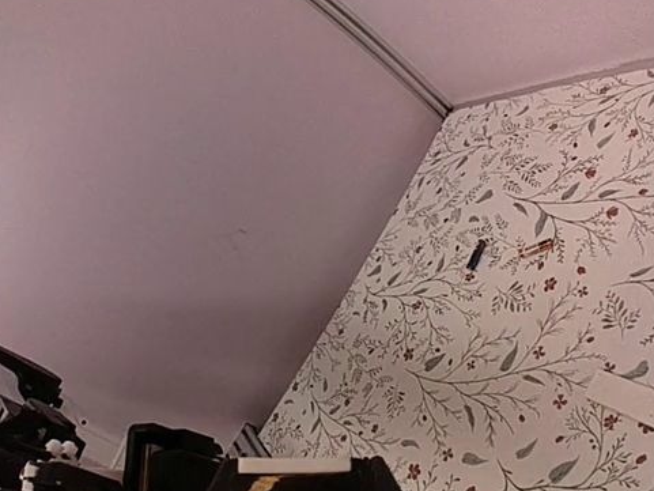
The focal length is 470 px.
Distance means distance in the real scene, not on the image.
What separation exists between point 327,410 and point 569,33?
25.49 inches

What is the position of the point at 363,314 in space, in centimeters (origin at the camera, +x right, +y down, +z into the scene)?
(5.8, 10.8, 72.0)

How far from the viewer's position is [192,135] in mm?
724

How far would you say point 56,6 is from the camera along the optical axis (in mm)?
604

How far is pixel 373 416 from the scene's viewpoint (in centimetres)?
56.6

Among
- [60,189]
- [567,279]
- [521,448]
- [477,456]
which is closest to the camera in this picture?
[521,448]

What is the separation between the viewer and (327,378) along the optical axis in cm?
69.8

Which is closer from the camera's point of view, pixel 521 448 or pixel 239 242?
pixel 521 448

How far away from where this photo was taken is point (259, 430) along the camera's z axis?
797 millimetres

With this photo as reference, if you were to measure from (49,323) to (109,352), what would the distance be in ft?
0.365

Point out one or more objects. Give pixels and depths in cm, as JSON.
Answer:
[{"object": "brass battery", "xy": [536, 246], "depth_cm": 49.8}, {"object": "blackish battery", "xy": [477, 256], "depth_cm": 57.5}]

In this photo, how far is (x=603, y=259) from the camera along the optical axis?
41.9 centimetres

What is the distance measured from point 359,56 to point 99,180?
52.9 centimetres

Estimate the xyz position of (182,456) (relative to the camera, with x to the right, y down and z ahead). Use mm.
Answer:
(-62, 93, 184)

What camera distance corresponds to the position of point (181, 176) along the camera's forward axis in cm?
72.3

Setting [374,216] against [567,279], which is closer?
[567,279]

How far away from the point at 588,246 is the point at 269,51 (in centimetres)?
60.8

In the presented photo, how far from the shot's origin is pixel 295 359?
2.711ft
